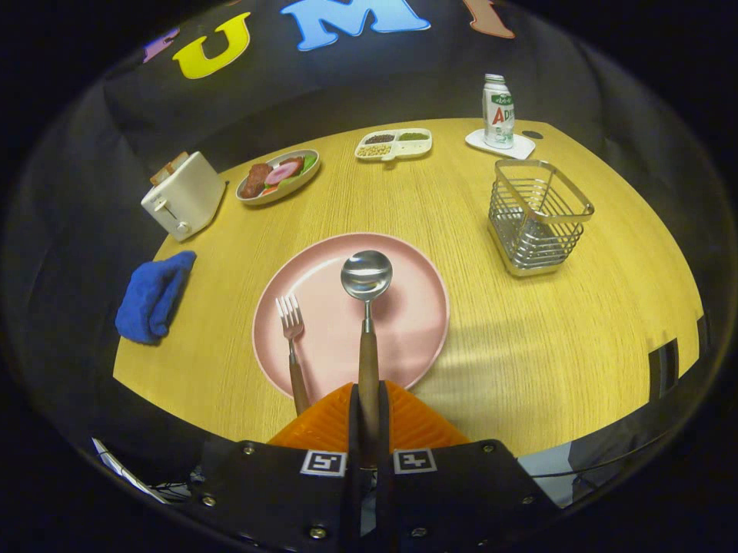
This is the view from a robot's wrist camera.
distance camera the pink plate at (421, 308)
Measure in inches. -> About 9 in.
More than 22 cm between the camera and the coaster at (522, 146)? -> Yes
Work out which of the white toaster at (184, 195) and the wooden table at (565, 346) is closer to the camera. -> The wooden table, I think.
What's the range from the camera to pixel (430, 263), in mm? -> The depth is 232 mm.
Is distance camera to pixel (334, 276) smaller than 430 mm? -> Yes
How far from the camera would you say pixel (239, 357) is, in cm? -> 26 cm or so.
